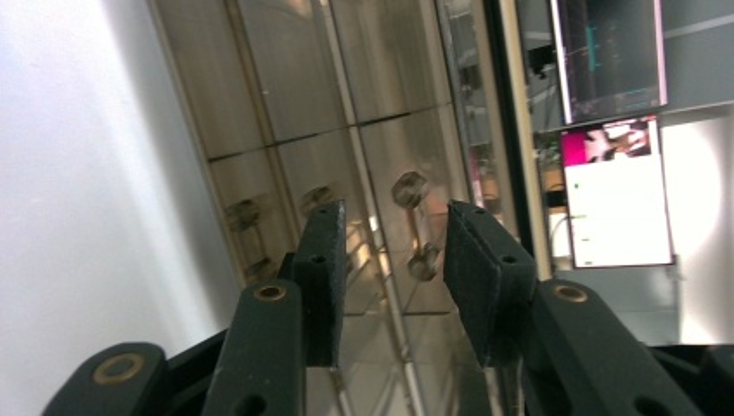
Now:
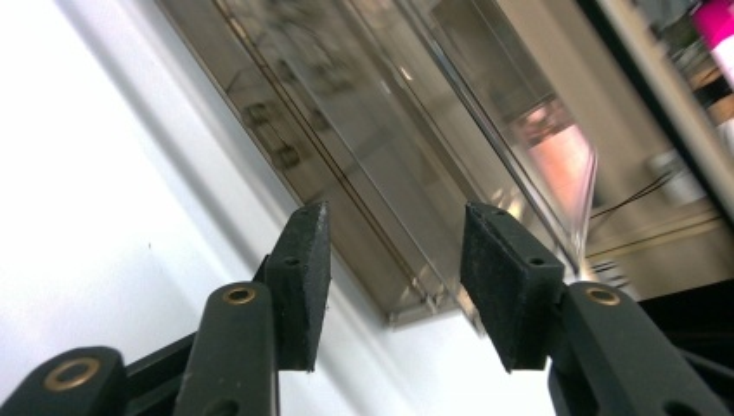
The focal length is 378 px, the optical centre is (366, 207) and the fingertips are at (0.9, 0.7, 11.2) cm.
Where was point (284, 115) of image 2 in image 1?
[272, 211]
